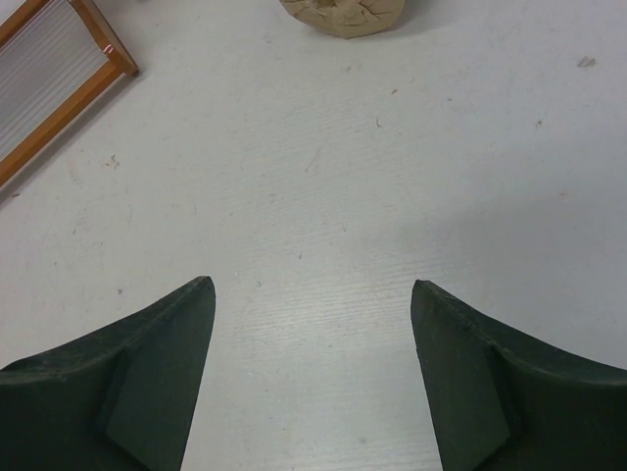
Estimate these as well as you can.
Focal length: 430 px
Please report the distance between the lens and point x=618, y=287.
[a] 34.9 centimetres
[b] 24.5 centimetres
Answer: b
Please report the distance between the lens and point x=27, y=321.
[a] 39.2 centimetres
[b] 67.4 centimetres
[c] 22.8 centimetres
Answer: a
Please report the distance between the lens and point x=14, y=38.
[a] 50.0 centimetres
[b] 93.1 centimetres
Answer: a
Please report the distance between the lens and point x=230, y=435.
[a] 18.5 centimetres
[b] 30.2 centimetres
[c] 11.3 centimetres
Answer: b
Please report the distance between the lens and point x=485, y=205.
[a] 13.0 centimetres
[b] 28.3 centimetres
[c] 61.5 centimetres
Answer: b
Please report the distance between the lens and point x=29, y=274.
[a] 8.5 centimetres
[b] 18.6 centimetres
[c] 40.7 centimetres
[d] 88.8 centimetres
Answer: c
